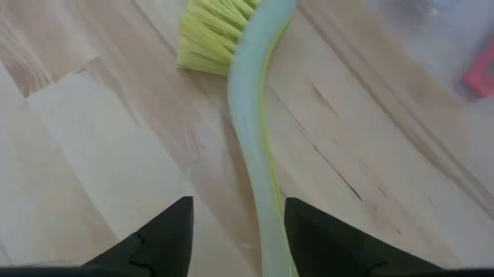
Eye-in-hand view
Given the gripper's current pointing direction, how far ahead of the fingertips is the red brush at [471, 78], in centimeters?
Roughly 8.1 cm.
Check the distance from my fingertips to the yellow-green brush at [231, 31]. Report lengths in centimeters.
Roughly 8.7 cm.
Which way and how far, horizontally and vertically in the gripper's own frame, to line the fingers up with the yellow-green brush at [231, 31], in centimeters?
Left by 0.1 cm, then up by 6.6 cm.
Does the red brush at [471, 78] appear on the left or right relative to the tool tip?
Right.
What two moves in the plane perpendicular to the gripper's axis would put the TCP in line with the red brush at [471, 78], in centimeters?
Right by 14.5 cm, then up by 4.2 cm.
